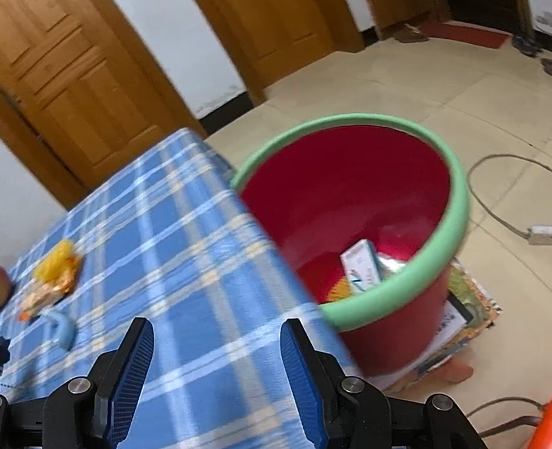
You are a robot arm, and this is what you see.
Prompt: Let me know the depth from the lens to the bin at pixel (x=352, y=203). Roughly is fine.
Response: About 42 centimeters from the camera.

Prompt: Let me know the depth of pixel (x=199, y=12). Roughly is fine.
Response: About 140 centimeters from the camera.

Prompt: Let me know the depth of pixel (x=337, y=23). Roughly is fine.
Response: About 189 centimeters from the camera.

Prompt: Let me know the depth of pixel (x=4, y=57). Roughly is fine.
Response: About 114 centimeters from the camera.

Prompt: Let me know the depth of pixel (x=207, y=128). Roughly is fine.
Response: About 180 centimeters from the camera.

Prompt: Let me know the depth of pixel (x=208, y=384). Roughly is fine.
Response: About 16 centimeters from the camera.

